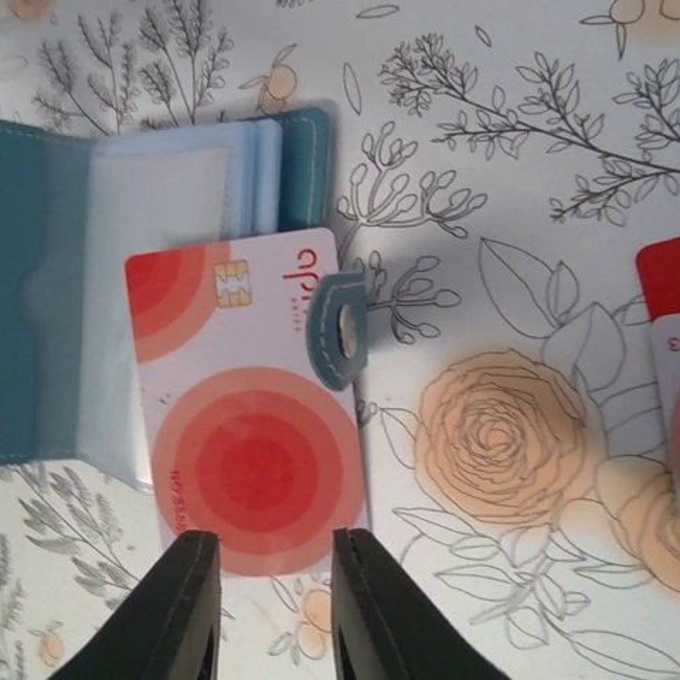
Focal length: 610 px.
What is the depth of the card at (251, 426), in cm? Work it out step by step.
Physical span ≈ 8.4 cm
Opposite edges: (228, 242), (270, 574)
Apparent span = √((270 - 228)² + (574 - 242)²) = 335 px
Depth = focal length × physical span / apparent span = 610 × 8.4 / 335 = 15.3 cm
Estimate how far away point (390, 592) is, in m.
0.069
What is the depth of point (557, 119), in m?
0.128
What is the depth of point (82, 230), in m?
0.188
